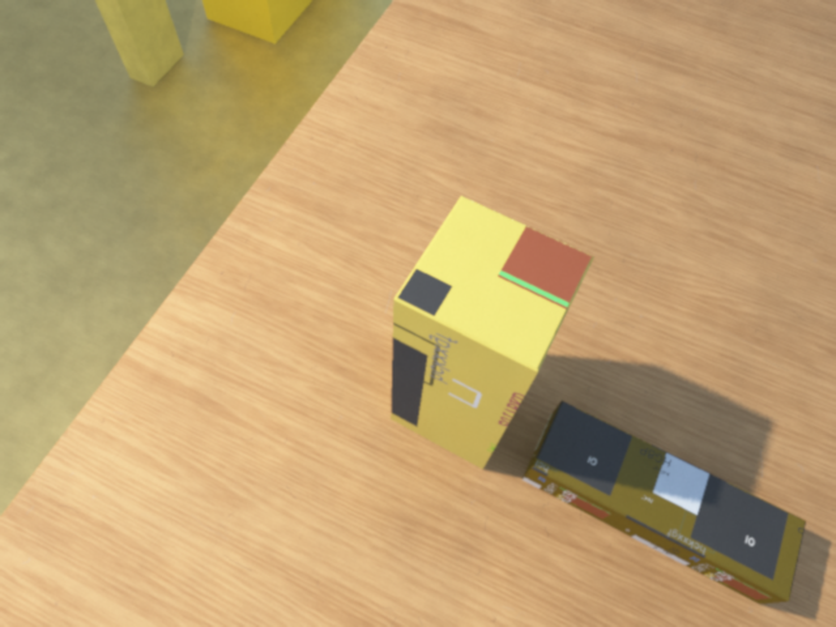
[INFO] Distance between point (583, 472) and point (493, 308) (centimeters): 12 cm
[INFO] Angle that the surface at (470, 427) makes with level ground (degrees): 90 deg
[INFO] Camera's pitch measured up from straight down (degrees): 28 deg
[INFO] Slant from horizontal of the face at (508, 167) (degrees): 0 deg
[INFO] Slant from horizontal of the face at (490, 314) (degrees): 0 deg
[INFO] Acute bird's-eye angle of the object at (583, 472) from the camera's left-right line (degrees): 28 deg
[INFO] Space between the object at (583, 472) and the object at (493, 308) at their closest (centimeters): 2 cm
